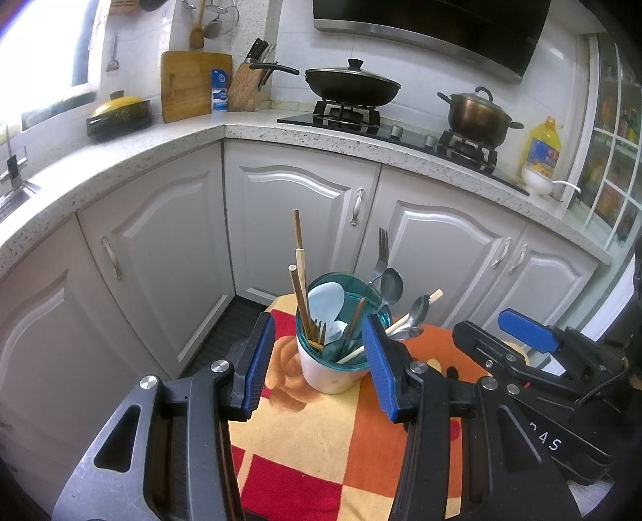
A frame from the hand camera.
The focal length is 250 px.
Who's farther from the camera here, pixel (334, 79) or pixel (462, 82)? Tell me briefly.
Answer:
Between pixel (334, 79) and pixel (462, 82), the one lying at greater depth is pixel (462, 82).
How far is pixel (224, 61) from me, looking through this camera in millimeters? Tell me briefly.
Answer:
Pixel (224, 61) is at a depth of 722 mm.
From where this photo was taken, how far away is pixel (330, 151) in millimeters? Tell me briefly.
Answer:
The z-distance from the camera to pixel (330, 151) is 564 mm.
Judge whether pixel (203, 382) lies more than 50 mm away from the camera.
Answer:
yes
Distance between pixel (381, 338) and pixel (224, 61) please
Use millimeters. Tell me briefly.
Answer:
Pixel (381, 338) and pixel (224, 61) sit about 1148 mm from each other.
For this image, determine the depth of pixel (381, 338). Use millimeters. Tell me briefly.
Answer:
The estimated depth of pixel (381, 338) from the camera is 98 mm.
How far is pixel (285, 291) from me, looking through this camera in millimeters? Tell me briefly.
Answer:
The camera is separated from pixel (285, 291) by 924 mm.
